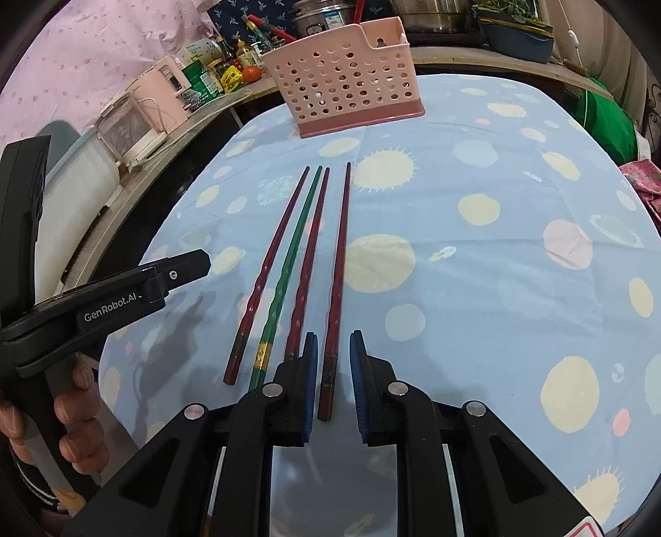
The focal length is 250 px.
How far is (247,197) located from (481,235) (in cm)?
25.8

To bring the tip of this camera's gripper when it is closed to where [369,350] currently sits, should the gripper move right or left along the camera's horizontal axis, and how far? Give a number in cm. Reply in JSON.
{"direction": "right", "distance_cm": 2.1}

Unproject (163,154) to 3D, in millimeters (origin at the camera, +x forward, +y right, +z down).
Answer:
(404, -353, -257)

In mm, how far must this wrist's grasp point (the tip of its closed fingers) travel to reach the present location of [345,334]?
29

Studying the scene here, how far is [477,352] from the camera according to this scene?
0.406 feet

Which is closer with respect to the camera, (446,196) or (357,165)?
(446,196)

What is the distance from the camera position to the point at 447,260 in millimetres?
161

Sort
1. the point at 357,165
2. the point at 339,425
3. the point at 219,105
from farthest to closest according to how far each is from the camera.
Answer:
the point at 219,105
the point at 357,165
the point at 339,425

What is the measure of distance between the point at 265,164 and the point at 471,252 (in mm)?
290

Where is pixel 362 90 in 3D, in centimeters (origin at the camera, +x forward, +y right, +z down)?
(26.2, 3.8, -23.8)

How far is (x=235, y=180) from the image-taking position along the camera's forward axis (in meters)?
0.333

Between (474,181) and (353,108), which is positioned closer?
(474,181)

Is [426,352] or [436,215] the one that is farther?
[436,215]

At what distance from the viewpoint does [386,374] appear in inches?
3.46

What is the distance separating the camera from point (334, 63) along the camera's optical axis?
232mm

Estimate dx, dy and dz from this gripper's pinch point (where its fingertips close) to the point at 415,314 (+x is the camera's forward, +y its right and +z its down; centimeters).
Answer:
(2.0, 5.0, -1.4)

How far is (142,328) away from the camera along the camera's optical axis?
23.4 cm

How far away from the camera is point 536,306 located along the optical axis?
121mm

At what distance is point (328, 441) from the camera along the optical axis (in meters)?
0.124

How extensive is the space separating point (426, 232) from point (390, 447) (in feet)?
0.478

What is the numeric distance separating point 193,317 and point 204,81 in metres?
0.882

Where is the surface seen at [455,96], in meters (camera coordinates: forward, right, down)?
(0.292, 0.194, -0.284)

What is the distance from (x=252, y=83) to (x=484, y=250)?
0.990 metres

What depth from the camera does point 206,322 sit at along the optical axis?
0.667 ft

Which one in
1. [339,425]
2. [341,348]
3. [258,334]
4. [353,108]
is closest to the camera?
[339,425]

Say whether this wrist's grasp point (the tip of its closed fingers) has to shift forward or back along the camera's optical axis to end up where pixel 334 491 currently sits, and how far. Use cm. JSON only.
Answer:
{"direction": "back", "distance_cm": 2.4}

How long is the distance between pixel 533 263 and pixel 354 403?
0.485ft
